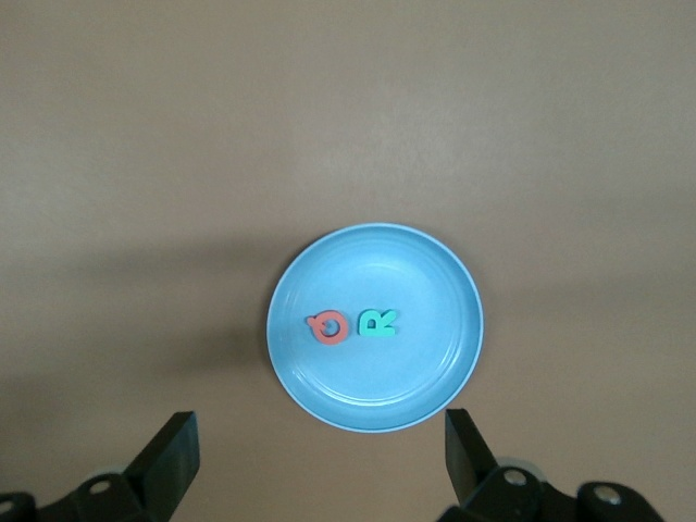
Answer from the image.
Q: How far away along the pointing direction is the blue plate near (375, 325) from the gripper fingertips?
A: 22.8 centimeters
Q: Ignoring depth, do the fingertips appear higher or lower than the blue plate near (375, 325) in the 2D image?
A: lower
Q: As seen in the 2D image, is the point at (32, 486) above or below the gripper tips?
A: below
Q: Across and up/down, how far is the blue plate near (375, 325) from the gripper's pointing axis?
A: 3.7 centimeters to the right, then 2.5 centimeters down
